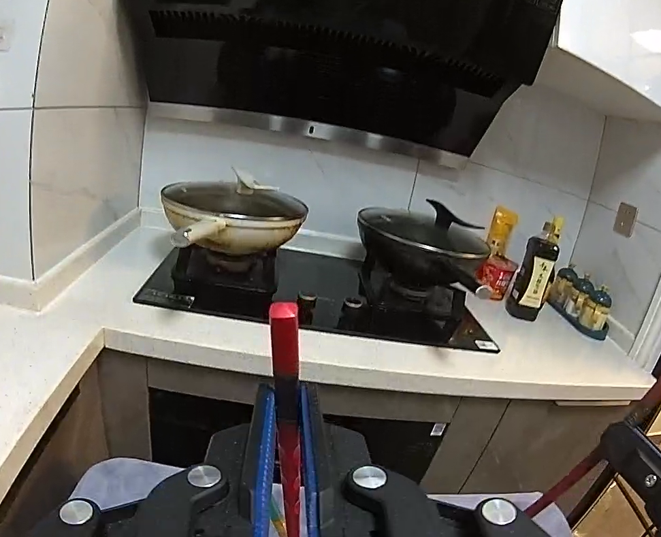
Measured from the camera, the spot at (517, 117) is one hundred fifteen centimetres away.
From where the picture was taken, the spot at (546, 312) is about one hundred fifteen centimetres away.
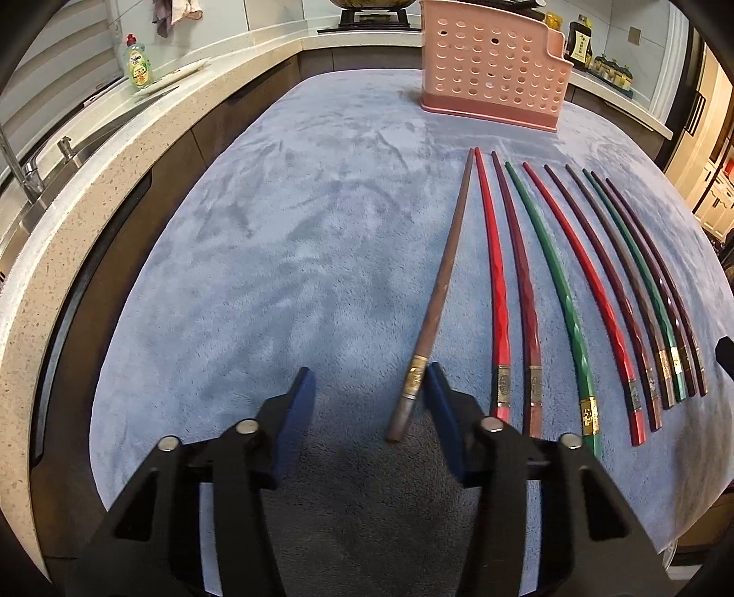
Measured from the camera, the spot at (568, 121) is twenty-nine centimetres away.
From where the picture was taken, the spot at (240, 475) is about five centimetres away.
